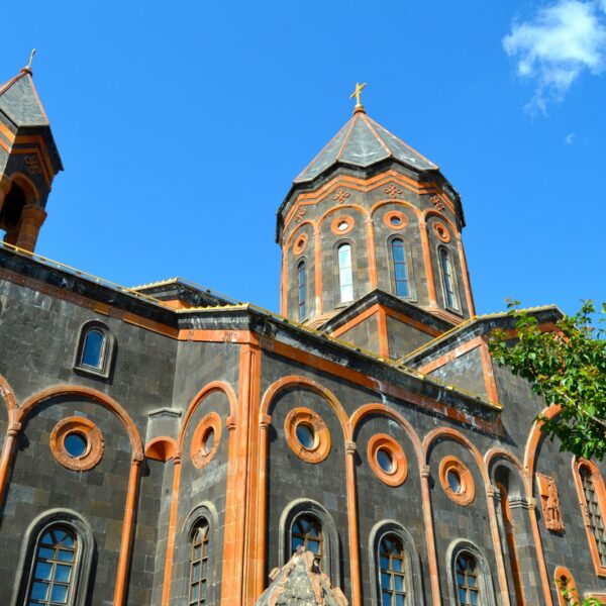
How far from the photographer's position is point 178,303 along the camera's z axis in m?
20.3

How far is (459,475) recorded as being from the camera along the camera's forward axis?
57.4ft

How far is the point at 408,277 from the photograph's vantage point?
82.5 ft

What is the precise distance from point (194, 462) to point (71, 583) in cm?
323

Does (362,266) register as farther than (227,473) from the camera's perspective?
Yes

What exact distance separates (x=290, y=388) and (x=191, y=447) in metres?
2.48

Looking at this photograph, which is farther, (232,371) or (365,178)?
(365,178)

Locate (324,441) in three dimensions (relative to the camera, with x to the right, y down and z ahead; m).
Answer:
(0.47, 3.04, 14.94)

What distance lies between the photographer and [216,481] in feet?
44.2

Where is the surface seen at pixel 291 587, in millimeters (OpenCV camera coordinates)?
(-162, 3977, 9555)

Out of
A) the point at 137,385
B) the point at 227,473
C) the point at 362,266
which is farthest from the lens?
the point at 362,266

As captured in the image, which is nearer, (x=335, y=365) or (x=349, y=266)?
(x=335, y=365)

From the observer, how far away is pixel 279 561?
12.7 m

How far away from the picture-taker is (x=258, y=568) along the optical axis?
12.1 metres

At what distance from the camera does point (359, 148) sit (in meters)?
28.9

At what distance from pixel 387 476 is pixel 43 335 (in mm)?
8328

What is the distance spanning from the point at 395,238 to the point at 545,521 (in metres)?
11.8

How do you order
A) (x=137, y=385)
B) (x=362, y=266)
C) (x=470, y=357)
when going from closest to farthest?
(x=137, y=385) → (x=470, y=357) → (x=362, y=266)

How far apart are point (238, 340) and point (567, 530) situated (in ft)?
34.6

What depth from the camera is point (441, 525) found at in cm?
1611

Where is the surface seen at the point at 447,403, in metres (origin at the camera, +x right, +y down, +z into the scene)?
(3.86, 2.68, 18.19)

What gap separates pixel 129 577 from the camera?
13.5 metres

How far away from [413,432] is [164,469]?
613 centimetres
